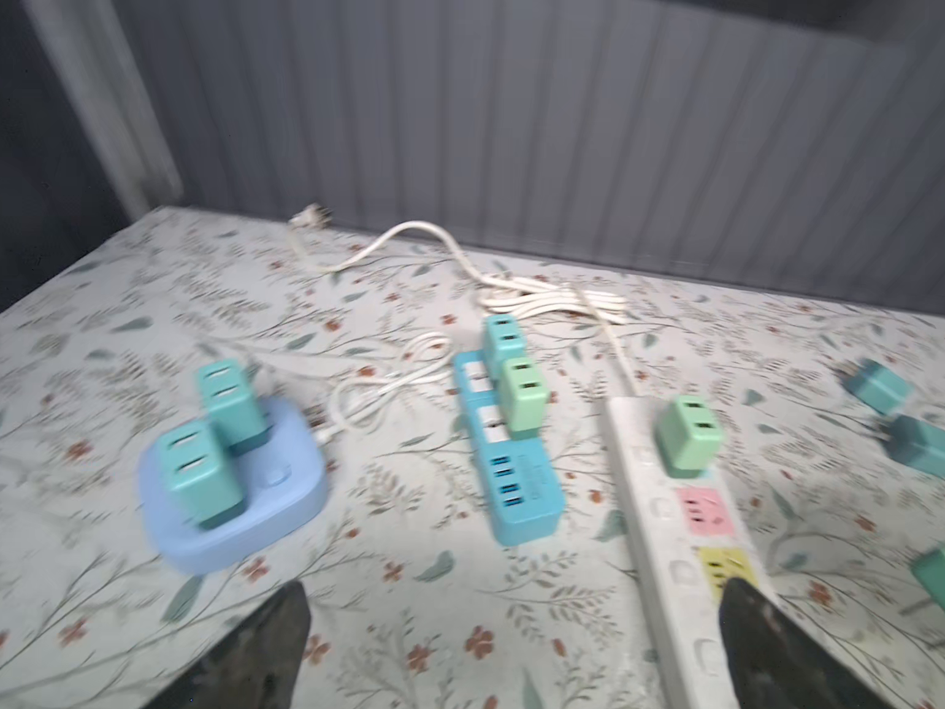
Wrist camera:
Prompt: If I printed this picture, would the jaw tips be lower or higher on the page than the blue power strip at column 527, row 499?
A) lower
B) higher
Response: A) lower

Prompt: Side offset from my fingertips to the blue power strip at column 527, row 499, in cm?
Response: Right 1.2 cm.

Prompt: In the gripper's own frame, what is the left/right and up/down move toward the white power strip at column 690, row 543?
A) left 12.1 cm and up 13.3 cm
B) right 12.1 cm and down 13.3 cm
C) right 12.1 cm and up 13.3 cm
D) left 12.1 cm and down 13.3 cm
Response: B) right 12.1 cm and down 13.3 cm

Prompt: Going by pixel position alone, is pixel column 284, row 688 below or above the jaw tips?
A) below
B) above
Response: A) below

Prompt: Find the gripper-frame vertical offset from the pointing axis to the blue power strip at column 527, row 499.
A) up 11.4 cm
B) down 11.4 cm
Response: B) down 11.4 cm

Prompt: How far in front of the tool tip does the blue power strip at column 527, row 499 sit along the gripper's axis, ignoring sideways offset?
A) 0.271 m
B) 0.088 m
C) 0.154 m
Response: C) 0.154 m

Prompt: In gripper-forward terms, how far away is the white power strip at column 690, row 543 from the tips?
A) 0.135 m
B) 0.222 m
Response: A) 0.135 m

